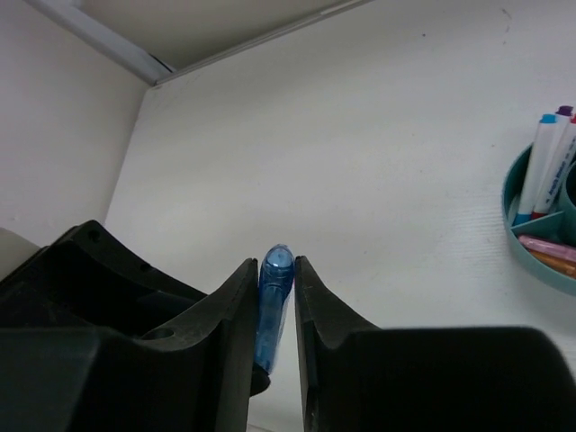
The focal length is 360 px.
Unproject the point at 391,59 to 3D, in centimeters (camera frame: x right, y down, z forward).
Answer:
(16.0, -24.9, 55.5)

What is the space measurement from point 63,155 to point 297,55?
1.862 ft

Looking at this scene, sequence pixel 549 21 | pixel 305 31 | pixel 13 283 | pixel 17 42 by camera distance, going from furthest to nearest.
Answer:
pixel 17 42
pixel 305 31
pixel 549 21
pixel 13 283

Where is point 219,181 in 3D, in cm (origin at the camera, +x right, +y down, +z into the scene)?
(-13.4, -7.0, 67.4)

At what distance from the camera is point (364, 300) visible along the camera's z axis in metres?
0.452

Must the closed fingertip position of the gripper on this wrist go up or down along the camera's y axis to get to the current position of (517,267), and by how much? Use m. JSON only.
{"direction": "down", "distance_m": 0.033}

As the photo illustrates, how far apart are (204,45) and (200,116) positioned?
0.238m

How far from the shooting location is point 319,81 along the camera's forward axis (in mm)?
623

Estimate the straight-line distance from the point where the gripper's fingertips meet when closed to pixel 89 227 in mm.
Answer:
110

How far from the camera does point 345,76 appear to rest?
594 mm

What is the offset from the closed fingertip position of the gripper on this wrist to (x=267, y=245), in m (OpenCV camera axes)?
(-0.030, 0.023, 0.413)

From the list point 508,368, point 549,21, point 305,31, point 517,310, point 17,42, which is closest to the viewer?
point 508,368

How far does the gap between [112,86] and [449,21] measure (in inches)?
31.20

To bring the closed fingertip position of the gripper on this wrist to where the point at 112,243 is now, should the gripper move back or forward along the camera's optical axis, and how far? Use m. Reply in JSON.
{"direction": "forward", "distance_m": 0.044}

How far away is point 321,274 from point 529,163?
27.8 cm

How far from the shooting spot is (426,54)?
52.5cm

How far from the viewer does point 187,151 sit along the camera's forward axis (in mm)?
761

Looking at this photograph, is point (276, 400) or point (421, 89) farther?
point (421, 89)

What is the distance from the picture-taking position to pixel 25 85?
2.455 feet

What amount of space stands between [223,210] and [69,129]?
0.467 metres

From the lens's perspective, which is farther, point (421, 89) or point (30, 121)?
point (30, 121)

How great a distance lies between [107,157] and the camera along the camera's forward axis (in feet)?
2.890

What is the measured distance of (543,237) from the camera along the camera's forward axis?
0.326 metres

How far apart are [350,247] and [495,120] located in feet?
0.796

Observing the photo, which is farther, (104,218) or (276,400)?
(104,218)

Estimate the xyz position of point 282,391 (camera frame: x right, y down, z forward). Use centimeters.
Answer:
(-1.0, 22.9, 46.8)

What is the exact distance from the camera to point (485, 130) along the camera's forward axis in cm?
44.1
